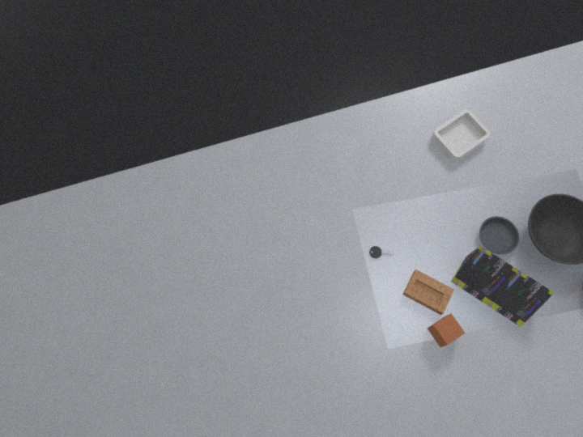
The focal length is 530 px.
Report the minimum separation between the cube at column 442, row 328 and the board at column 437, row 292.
0.005m

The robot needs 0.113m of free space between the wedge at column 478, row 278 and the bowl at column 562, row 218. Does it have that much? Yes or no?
no

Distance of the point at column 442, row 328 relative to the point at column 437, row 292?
0.072m

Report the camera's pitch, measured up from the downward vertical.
20°

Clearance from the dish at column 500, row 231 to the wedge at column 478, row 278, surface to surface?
0.029m

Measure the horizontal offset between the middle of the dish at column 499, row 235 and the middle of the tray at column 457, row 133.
0.207m

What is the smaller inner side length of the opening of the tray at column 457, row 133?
0.058m

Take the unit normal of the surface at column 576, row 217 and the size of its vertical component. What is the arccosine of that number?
49°

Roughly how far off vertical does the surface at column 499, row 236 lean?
90°

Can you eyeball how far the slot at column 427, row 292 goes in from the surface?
0.007m

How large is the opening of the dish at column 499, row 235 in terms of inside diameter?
0.066m

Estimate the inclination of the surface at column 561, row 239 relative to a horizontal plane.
0°

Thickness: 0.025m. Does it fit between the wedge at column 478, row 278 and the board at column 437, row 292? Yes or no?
no

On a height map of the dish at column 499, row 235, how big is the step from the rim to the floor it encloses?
0.012m

